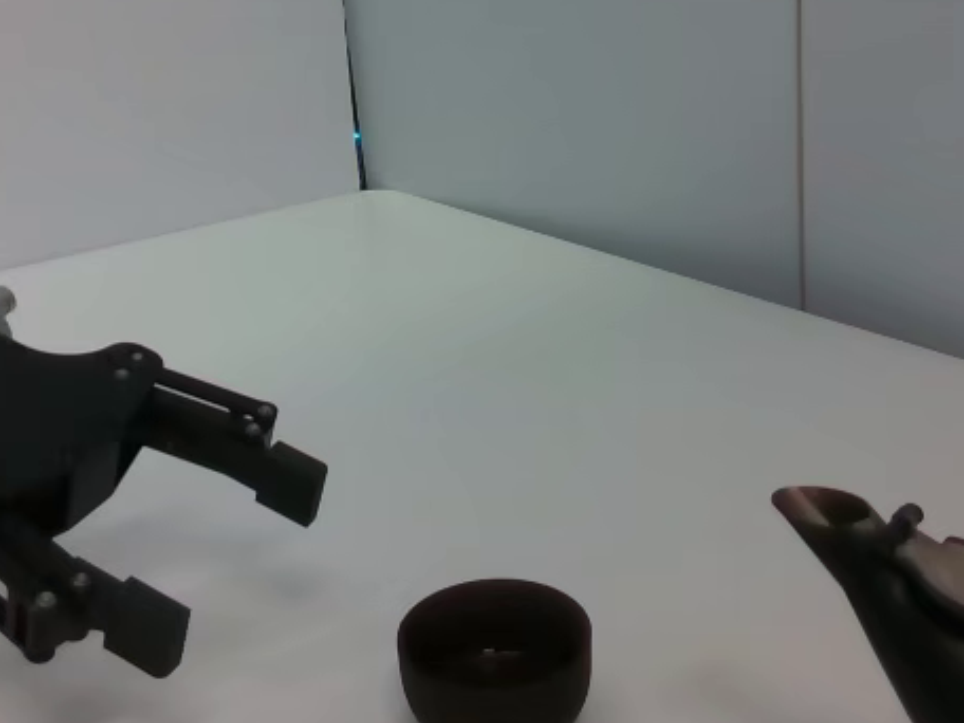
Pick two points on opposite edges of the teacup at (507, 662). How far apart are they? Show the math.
Physical span ≈ 4.9 cm
Edge pixels: (400, 662), (590, 662)
Span in the image = 590 - 400 = 190 px
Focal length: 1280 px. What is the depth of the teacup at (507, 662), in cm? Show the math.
Distance = focal length · physical span / span in the image = 1280 · 4.9 / 190 = 33.0 cm
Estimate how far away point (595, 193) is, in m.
0.771
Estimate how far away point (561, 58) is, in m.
0.763
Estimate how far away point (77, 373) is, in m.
0.357
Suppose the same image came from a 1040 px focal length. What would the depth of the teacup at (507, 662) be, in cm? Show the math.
Distance = focal length · physical span / span in the image = 1040 · 4.9 / 190 = 26.8 cm
